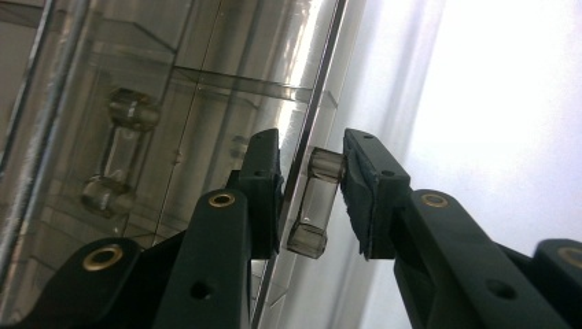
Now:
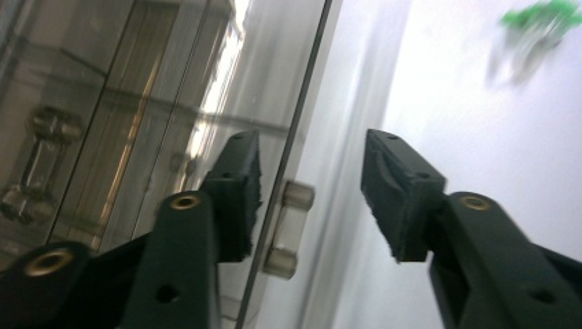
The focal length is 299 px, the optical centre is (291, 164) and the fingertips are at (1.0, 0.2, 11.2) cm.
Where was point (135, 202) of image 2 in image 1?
[196, 190]
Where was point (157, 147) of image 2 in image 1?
[220, 130]
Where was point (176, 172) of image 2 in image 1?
[236, 157]
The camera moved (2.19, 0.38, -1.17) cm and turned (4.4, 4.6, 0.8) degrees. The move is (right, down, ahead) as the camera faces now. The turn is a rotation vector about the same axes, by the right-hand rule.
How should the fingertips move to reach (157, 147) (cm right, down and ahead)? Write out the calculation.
Same point in image 1: (220, 130)
Lens distortion: small
Corrected for the turn = (220, 130) rotated by (-4.4, -4.6, -0.8) degrees = (194, 154)
Shift in x = 194 - 157 = 37 px
Pixels from centre = 194 - 291 = -97 px
Depth = (focal length * move right - pixels from centre * move ahead) / shift = (299 * 2.19 - (-97) * (-1.17)) / 37 = (654.81 - 113.49) / 37 = 541.32 / 37 = 14.6 cm
Right of the camera = (x - centre x) * depth / focal length = (157 - 291) * 14.6 / 299 = -6.5 cm
Down from the camera = (y - centre y) * depth / focal length = (147 - 164) * 14.6 / 299 = -0.8 cm
Offset = (right, down, depth) - fingertips = (-6.5, -0.8, 14.6) - (1.0, 0.2, 11.2) = (-7.5, -1.0, 3.4) cm
Would closing now pinch that exact spot? no
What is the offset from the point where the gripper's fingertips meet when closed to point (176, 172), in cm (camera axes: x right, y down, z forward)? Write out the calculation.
Same point in image 1: (236, 157)
Lens distortion: small
Corrected for the turn = (236, 157) rotated by (-4.4, -4.6, -0.8) degrees = (211, 181)
Shift in x = 211 - 176 = 35 px
Pixels from centre = 211 - 291 = -80 px
Depth = (focal length * move right - pixels from centre * move ahead) / shift = (299 * 2.19 - (-80) * (-1.17)) / 35 = (654.81 - 93.6) / 35 = 561.21 / 35 = 16.0 cm
Right of the camera = (x - centre x) * depth / focal length = (176 - 291) * 16.0 / 299 = -6.2 cm
Down from the camera = (y - centre y) * depth / focal length = (172 - 164) * 16.0 / 299 = 0.4 cm
Offset = (right, down, depth) - fingertips = (-6.2, 0.4, 16.0) - (1.0, 0.2, 11.2) = (-7.2, 0.2, 4.8) cm
Would closing now pinch that exact spot? no
